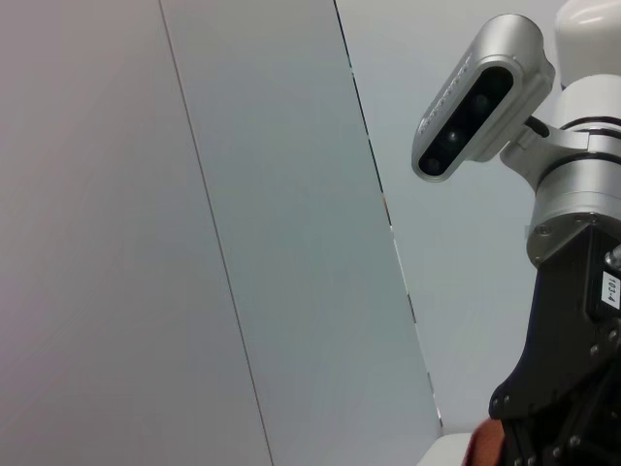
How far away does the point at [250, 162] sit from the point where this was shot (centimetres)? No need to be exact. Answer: 63 cm from the camera.
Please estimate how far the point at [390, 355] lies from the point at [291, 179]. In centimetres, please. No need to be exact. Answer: ~29 cm
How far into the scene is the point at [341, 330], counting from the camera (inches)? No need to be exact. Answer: Approximately 28 in.
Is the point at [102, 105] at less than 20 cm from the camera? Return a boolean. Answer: false
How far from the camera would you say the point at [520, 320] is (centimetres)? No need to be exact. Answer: 82 cm or so.
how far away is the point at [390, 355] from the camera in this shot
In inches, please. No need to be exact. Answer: The camera is 32 in from the point at [390, 355].
